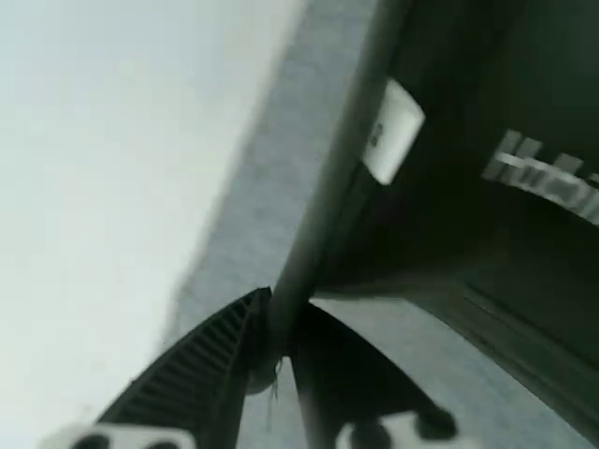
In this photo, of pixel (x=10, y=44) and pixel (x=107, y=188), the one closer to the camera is pixel (x=10, y=44).
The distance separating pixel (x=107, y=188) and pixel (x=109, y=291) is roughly 8.1 cm.
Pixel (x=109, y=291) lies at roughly 30.9 cm from the camera.
